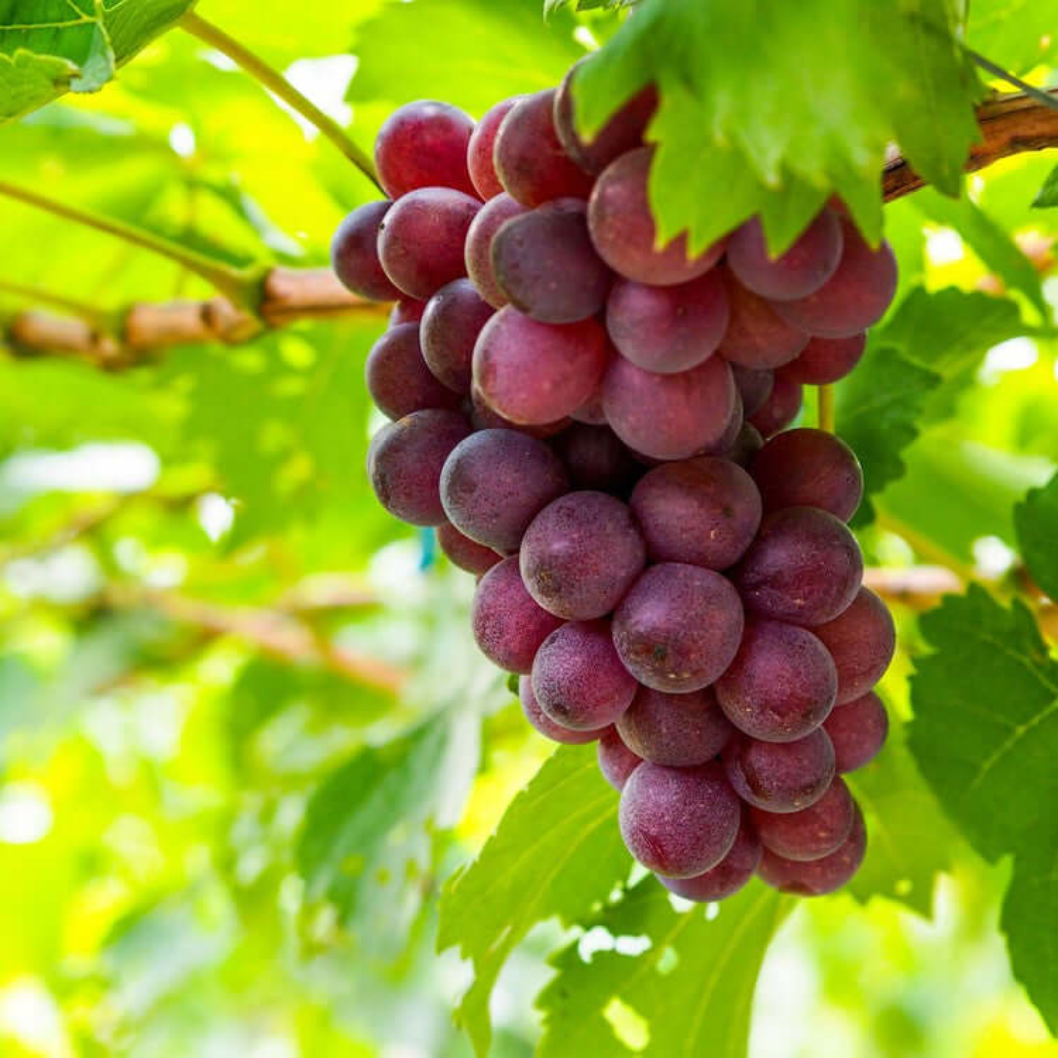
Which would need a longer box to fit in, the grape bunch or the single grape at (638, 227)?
The grape bunch, by longest dimension.
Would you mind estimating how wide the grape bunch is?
My estimate is 8.7 cm.
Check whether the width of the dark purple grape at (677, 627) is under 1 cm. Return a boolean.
false
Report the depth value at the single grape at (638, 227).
Maybe 27.8 cm.
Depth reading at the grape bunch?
The camera is 32.5 cm from the grape bunch.
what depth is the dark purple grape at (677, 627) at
It's roughly 30.2 cm from the lens.
